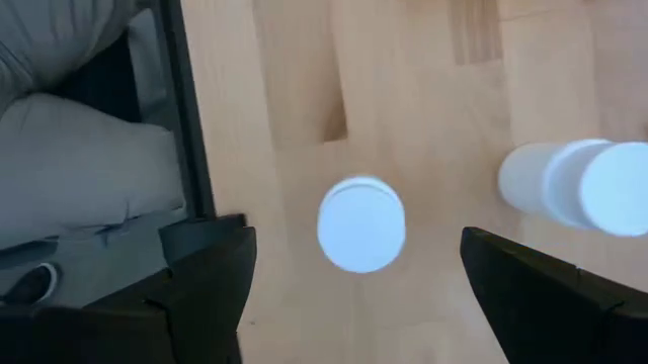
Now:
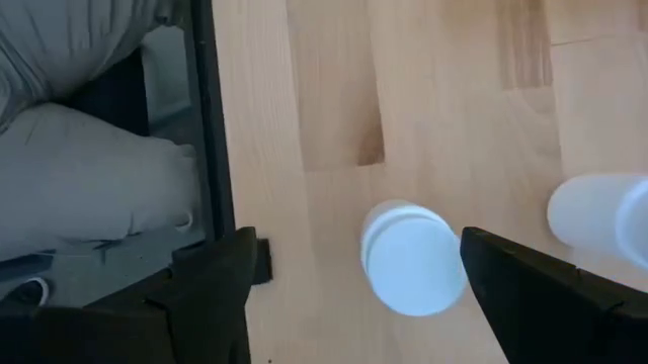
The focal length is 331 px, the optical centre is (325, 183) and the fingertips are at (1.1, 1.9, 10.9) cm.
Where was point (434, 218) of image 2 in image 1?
[381, 188]
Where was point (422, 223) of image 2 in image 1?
[368, 192]
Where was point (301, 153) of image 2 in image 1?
[270, 133]
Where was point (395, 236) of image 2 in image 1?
[342, 203]
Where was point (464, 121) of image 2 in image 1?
[420, 97]
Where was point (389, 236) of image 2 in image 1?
[336, 203]
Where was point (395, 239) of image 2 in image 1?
[343, 206]
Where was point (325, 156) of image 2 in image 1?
[293, 135]
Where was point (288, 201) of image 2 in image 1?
[261, 178]
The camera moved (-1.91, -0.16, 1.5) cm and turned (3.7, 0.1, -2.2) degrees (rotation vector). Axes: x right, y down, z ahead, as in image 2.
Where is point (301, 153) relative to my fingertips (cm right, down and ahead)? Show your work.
Same point in image 1: (270, 133)
Lens distortion: small
Corrected for the turn = (270, 133) rotated by (-3.7, -0.1, 2.2) degrees = (271, 153)
Shift in x = 271 - 301 = -30 px
Pixels from centre = 271 - 325 = -54 px
Depth = (focal length × move right - pixels from centre × move ahead) / shift = (331 × (-1.91) - (-54) × 1.5) / (-30) = (-632.21 - (-81)) / (-30) = -551.21 / (-30) = 18.4 cm
Right of the camera = (x - centre x) × depth / focal length = (301 - 325) × 18.4 / 331 = -1.3 cm
Down from the camera = (y - centre y) × depth / focal length = (153 - 183) × 18.4 / 331 = -1.7 cm
From the fingertips = (right, down, depth) - fingertips = (-1.3, -1.7, 18.4) - (1.1, 1.9, 10.9) = (-2.4, -3.6, 7.5) cm
Would the fingertips close on that exact spot? no
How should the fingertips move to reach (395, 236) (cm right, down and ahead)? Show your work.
Same point in image 1: (342, 203)
Lens distortion: small
Corrected for the turn = (342, 203) rotated by (-3.7, -0.1, 2.2) degrees = (340, 225)
Shift in x = 340 - 395 = -55 px
Pixels from centre = 340 - 325 = 15 px
Depth = (focal length × move right - pixels from centre × move ahead) / shift = (331 × (-1.91) - 15 × 1.5) / (-55) = (-632.21 - 22.5) / (-55) = -654.71 / (-55) = 11.9 cm
Right of the camera = (x - centre x) × depth / focal length = (395 - 325) × 11.9 / 331 = 2.5 cm
Down from the camera = (y - centre y) × depth / focal length = (236 - 183) × 11.9 / 331 = 1.9 cm
From the fingertips = (right, down, depth) - fingertips = (2.5, 1.9, 11.9) - (1.1, 1.9, 10.9) = (1.4, 0.0, 1.0) cm
Would the fingertips close on that exact spot? maybe
